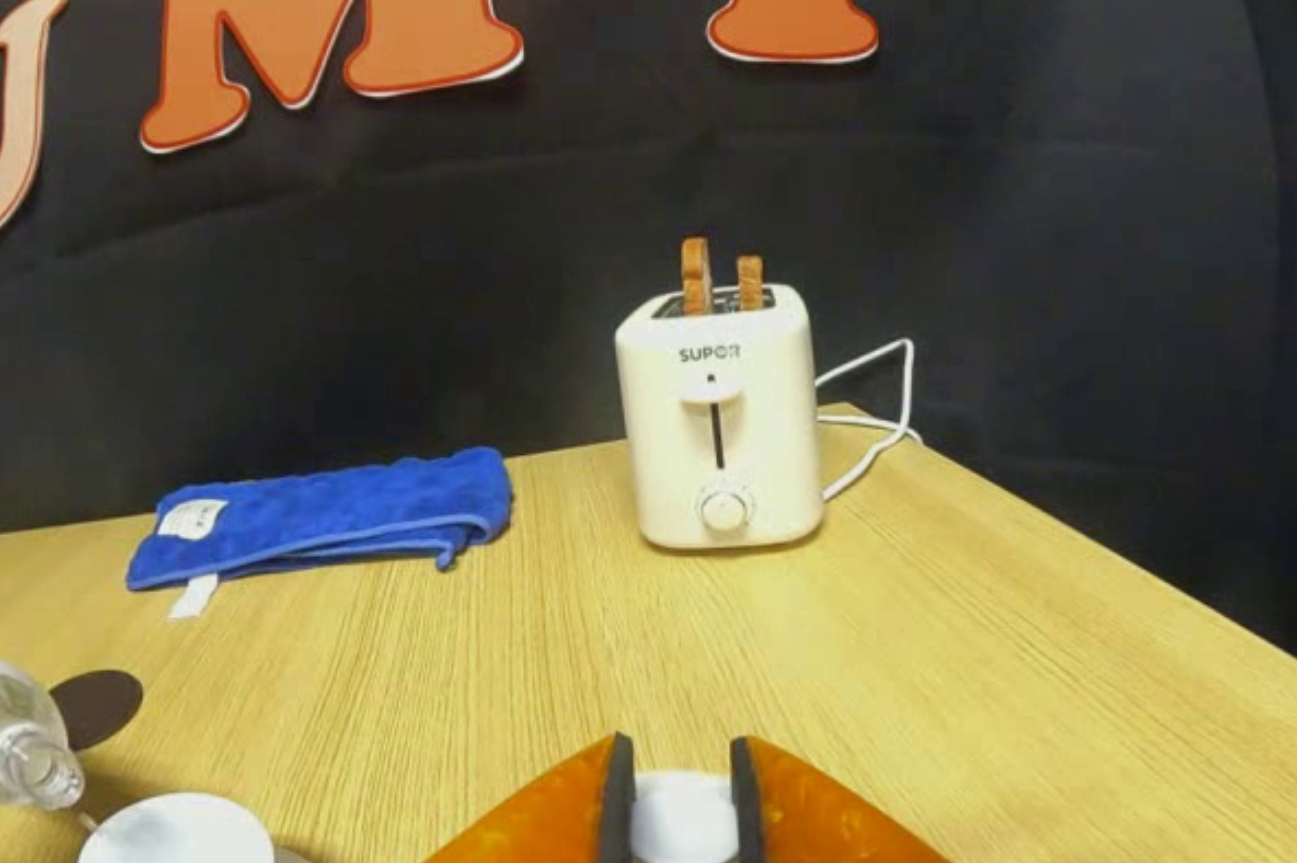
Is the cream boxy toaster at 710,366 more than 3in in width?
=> Yes
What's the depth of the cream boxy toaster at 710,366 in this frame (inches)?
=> 16.8in
